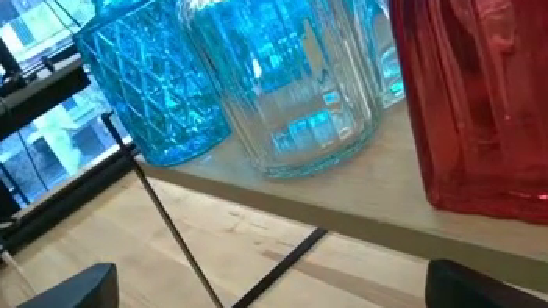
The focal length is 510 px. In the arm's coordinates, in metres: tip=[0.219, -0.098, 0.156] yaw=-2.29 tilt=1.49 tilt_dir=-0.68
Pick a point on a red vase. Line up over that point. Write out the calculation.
Red vase: at (542, 55)
Going straight down, the gripper lands: below the image
Offset right in the image ~ 0.071 m
Offset up in the image ~ 0.018 m
Image right, in the arm's axes = (cos(yaw), sin(yaw)) = (cos(-2.29), sin(-2.29)) = (-0.659, -0.752)
Image up, in the arm's axes = (-sin(yaw), cos(yaw)) = (0.752, -0.659)
Move = offset right * image right + offset up * image up = 0.071 * (-0.659, -0.752) + 0.018 * (0.752, -0.659) = (-0.033, -0.065) m
Target = tip + move = (0.219, -0.098) + (-0.033, -0.065) = (0.186, -0.163) m
Distance to move = sqrt((-0.033)**2 + (-0.065)**2) = 0.073 m
Lined up already (within 0.02 m)? 0.073 >= 0.02, so no
